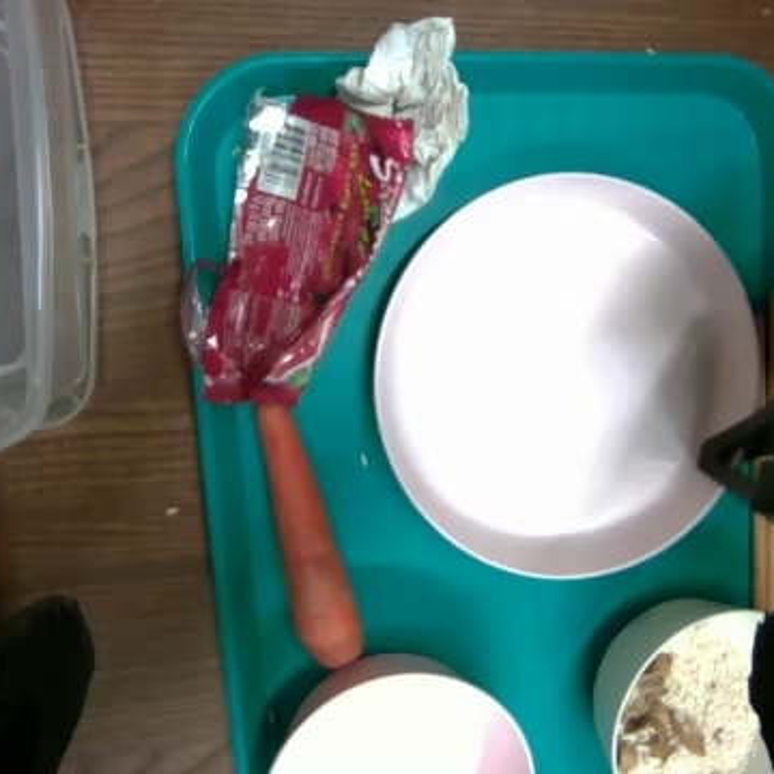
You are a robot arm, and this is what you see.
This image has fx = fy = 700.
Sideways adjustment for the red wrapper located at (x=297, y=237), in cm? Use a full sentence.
The side-to-side move that centers the gripper on the red wrapper located at (x=297, y=237) is 5.3 centimetres left.
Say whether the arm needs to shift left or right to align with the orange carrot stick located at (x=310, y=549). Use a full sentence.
Relative to the gripper, the orange carrot stick located at (x=310, y=549) is on the left.
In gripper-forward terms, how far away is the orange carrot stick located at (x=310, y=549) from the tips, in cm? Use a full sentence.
Along the tool axis, the orange carrot stick located at (x=310, y=549) sits beyond the tool tip by 17.3 centimetres.
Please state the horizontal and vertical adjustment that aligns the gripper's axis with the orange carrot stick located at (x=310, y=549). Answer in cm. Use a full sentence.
It's 4.9 centimetres left and 12.5 centimetres down in the gripper's frame.
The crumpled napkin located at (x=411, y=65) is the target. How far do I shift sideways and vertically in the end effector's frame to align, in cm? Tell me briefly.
Move the gripper 0.5 centimetres left and 6.6 centimetres up.
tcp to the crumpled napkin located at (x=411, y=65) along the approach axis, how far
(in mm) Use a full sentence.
Counting only the direction the gripper points, the crumpled napkin located at (x=411, y=65) is ahead of the jaw tips by 233 millimetres.
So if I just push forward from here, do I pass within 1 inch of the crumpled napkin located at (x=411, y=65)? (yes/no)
No.
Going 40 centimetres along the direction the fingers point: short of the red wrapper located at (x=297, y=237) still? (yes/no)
No.
